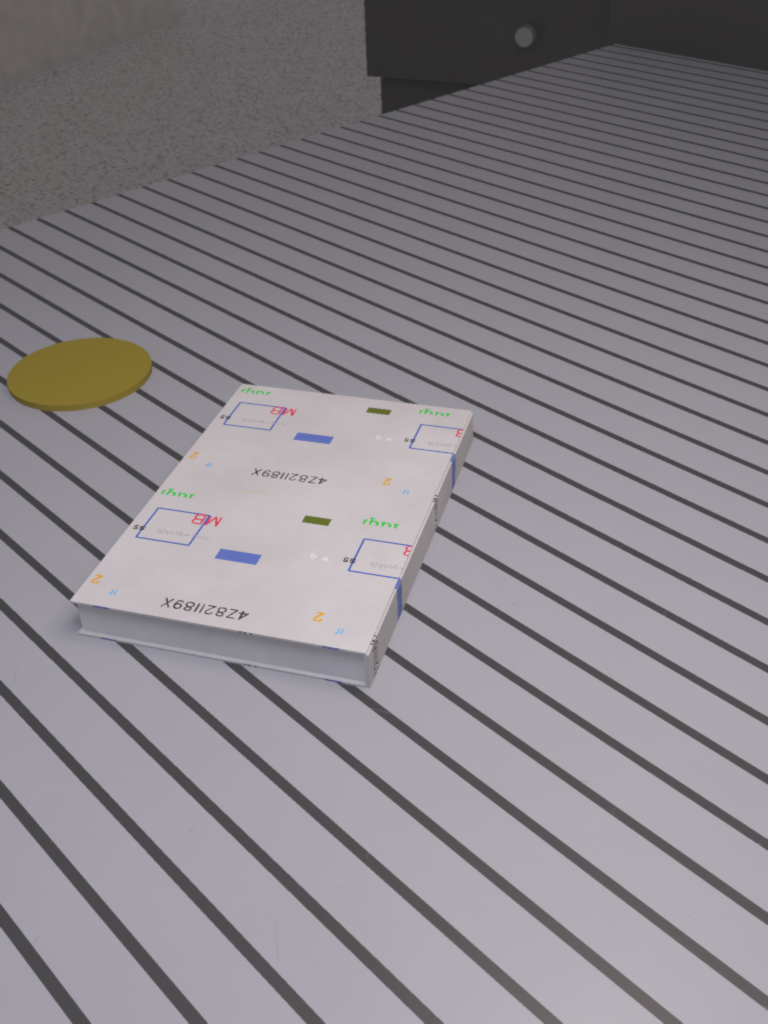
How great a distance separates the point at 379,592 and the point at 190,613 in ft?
0.258

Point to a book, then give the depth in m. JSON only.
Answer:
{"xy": [284, 535], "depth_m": 0.490}

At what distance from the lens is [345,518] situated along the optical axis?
1.638 ft

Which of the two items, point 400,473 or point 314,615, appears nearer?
point 314,615

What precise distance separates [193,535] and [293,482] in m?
0.059

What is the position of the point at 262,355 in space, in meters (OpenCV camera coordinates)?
(-0.075, -0.097, 0.674)

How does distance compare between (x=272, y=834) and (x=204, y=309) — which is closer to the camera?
(x=272, y=834)

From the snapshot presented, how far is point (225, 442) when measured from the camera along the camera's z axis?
55.6 centimetres

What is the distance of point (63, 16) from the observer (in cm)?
426.8

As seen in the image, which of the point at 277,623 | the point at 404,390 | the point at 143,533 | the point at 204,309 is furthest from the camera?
the point at 204,309

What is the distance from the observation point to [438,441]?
551 millimetres

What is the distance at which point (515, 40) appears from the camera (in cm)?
144.5

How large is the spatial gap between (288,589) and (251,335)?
0.283 metres

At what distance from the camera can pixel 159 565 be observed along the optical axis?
475 millimetres

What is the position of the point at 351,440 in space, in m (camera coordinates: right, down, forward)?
(-0.017, -0.036, 0.554)

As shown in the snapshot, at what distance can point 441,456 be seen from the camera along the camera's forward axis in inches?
21.23

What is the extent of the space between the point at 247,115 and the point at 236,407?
3.352m

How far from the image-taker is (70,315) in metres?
0.730
